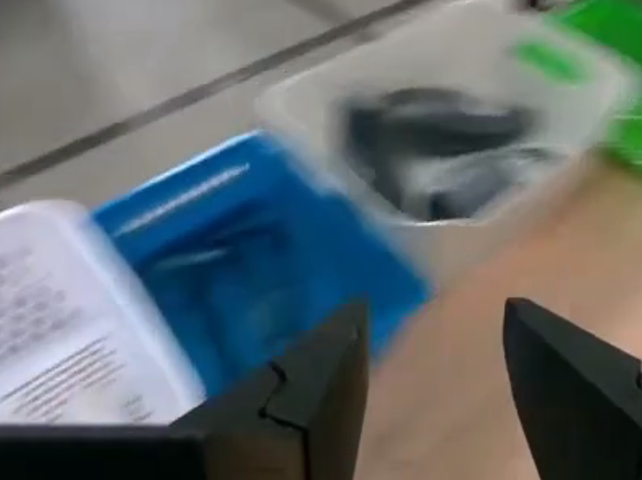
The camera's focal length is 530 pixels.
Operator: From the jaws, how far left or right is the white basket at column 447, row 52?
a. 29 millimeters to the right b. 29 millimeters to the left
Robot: a
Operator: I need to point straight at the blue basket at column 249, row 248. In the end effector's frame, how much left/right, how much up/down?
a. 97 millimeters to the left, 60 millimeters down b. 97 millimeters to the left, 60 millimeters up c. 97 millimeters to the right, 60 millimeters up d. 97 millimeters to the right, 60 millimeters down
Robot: a
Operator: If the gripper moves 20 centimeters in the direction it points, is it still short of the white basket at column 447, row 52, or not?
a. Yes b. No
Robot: a
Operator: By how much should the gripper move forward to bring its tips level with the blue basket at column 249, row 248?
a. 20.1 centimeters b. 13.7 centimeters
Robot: a
